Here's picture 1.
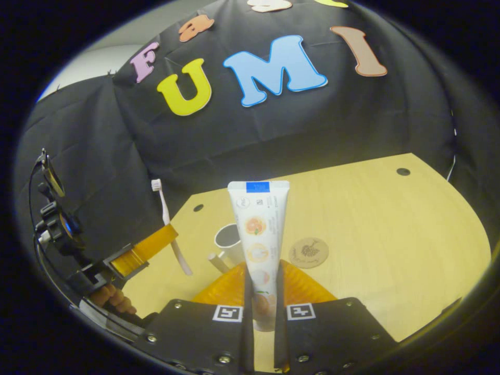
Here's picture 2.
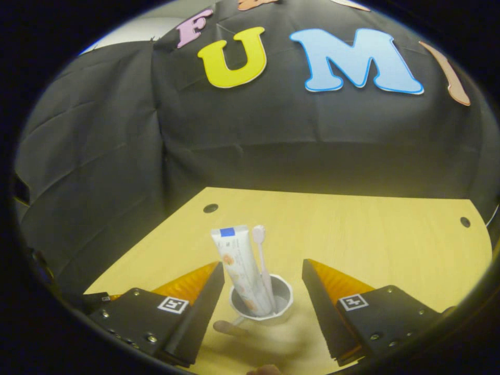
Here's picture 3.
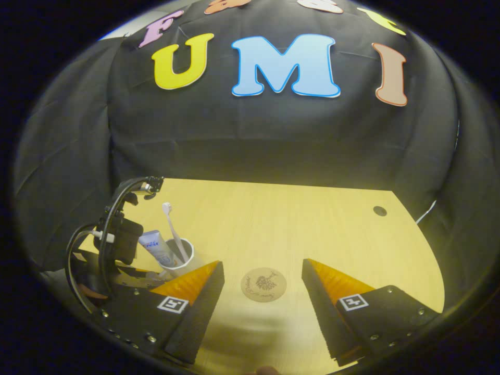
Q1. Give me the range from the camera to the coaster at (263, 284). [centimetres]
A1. 28.1 cm

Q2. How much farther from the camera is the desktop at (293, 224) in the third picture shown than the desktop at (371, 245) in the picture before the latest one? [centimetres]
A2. 16.8 cm

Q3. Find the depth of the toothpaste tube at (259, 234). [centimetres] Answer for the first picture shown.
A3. 9.7 cm

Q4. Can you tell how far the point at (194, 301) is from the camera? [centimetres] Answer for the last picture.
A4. 7.6 cm

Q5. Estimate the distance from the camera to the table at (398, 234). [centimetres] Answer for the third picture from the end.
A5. 25.4 cm

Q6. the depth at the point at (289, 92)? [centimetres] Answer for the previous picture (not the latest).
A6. 42.0 cm

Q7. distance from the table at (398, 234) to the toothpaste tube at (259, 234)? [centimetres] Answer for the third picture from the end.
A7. 37.4 cm

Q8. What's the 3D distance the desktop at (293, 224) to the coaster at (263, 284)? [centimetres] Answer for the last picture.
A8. 21.2 cm

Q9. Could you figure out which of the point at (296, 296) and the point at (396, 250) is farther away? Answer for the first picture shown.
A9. the point at (396, 250)

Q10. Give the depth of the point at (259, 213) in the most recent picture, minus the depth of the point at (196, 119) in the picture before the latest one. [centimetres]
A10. -13.6 cm

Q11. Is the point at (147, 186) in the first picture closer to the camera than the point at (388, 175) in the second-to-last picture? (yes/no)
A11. no

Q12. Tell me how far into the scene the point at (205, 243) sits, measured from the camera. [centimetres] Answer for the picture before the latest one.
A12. 40.1 cm

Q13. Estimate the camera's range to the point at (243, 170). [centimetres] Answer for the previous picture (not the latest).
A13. 63.0 cm

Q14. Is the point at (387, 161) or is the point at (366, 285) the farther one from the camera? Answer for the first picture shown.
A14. the point at (387, 161)

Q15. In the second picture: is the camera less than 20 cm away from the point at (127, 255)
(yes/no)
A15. no

